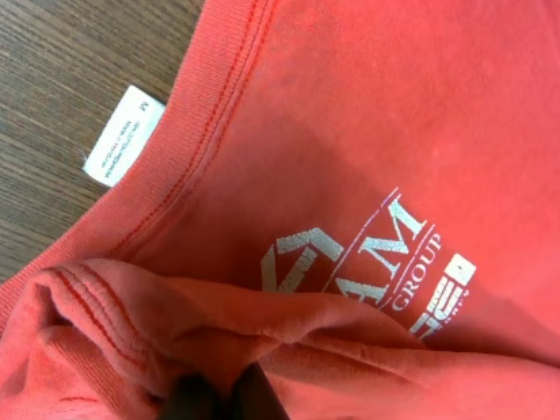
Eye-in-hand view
Input: camera to pixel <2, 218> distance pls
[m]
Output: Approx. 0.139 m.
Input: From where the camera sits, does pixel <33, 254> lie nearer than pixel <425, 221>?
Output: Yes.
Input: distance camera pixel <369, 46>
[m]
Output: Approx. 0.165 m.
Input: What's the distance to pixel <366, 75> from the camera position? [m]
Output: Approx. 0.169 m.
